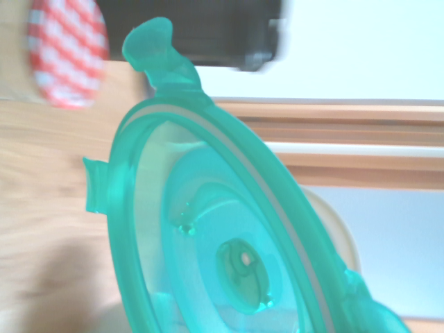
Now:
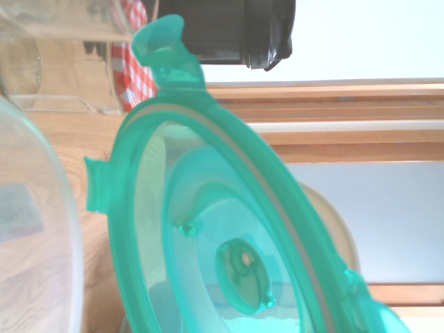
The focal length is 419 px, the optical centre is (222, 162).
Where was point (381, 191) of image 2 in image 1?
[420, 221]
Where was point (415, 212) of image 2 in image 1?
out of view
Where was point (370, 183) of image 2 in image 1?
[408, 212]
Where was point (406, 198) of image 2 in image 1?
out of view
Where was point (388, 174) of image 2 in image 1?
[429, 203]
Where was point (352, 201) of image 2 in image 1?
[388, 230]
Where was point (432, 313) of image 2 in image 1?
out of view
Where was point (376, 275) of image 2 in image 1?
[410, 311]
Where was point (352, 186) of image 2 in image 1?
[388, 213]
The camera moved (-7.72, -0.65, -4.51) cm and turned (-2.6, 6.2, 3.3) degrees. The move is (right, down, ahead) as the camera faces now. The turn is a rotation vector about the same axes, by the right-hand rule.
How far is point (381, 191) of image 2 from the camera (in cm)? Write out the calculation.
Match in image 1: (420, 221)
Lens distortion: small
Corrected for the turn = (420, 221) rotated by (2.6, -6.2, -3.3) degrees = (369, 190)
Shift in x = 369 - 381 = -12 px
Pixels from centre = 369 - 222 = 147 px
Depth = (focal length · move right - pixels from centre · move ahead) / shift = (419 · (-7.72) - 147 · (-4.51)) / (-12) = (-3234.68 - (-662.97)) / (-12) = -2571.71 / (-12) = 214.3 cm
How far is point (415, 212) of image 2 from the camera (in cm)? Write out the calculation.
Match in image 1: out of view, so can't triangulate
Depth by eye ≈ 207.9 cm
